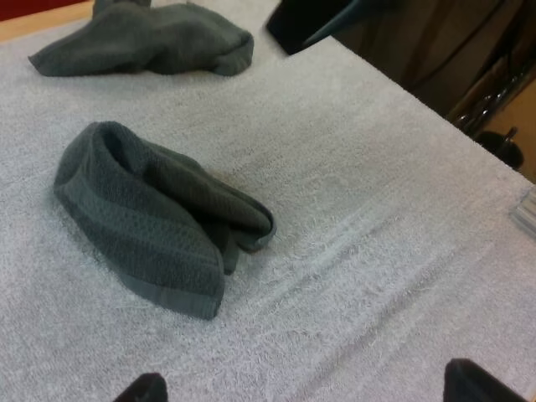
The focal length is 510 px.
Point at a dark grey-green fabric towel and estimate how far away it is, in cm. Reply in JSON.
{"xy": [147, 239], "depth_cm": 35.0}
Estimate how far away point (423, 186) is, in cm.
52.0
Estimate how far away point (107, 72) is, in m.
0.496
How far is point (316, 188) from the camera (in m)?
0.480
